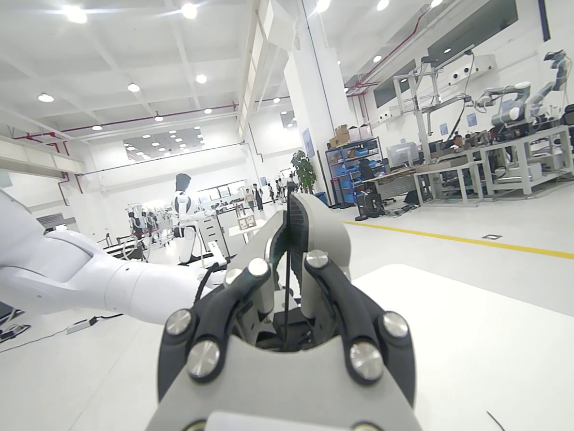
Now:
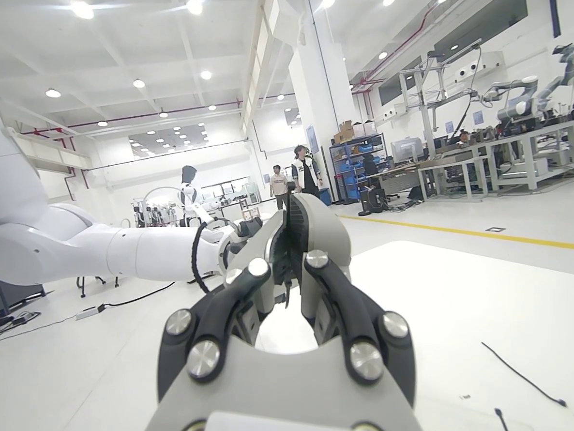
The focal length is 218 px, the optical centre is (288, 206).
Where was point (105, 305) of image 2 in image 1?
[97, 318]
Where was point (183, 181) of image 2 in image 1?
[177, 190]
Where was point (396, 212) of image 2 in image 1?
[392, 217]
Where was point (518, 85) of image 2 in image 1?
[511, 91]
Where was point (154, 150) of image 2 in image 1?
[150, 154]
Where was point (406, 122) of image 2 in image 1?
[401, 124]
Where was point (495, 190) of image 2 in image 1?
[490, 194]
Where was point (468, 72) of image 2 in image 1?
[461, 75]
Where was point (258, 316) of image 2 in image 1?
on the gripper
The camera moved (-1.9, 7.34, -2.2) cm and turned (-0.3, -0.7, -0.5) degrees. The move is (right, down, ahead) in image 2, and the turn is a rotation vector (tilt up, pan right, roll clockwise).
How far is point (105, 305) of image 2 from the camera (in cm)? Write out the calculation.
Same point in image 1: (97, 318)
Lens distortion: small
Without the rotation = (97, 318) rotated by (0.3, 0.7, 0.5) degrees = (101, 314)
Parallax in y = 314 - 305 = 9 px, too small to triangulate
Estimated depth: about 287.3 cm
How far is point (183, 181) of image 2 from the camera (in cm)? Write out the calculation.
Same point in image 1: (177, 190)
Lens distortion: small
Without the rotation = (177, 190) rotated by (0.3, 0.7, 0.5) degrees = (180, 188)
Parallax in y = 188 - 181 = 7 px, too small to triangulate
Estimated depth: about 291.8 cm
